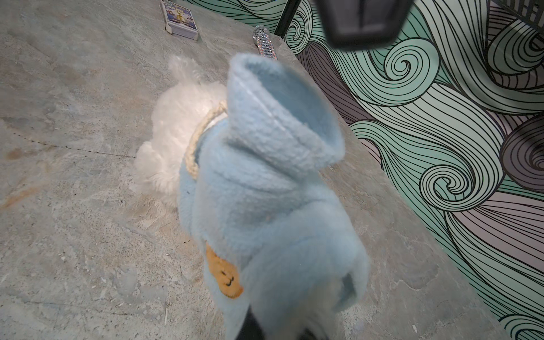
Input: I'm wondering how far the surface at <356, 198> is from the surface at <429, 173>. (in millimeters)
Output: Close to 250 mm.
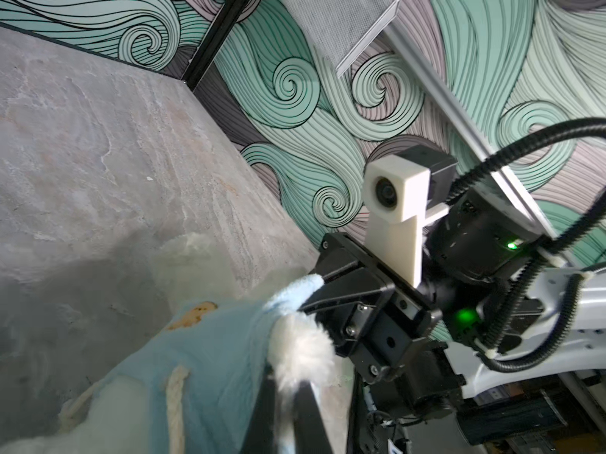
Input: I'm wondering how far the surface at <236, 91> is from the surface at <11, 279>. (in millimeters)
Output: Close to 636 mm.
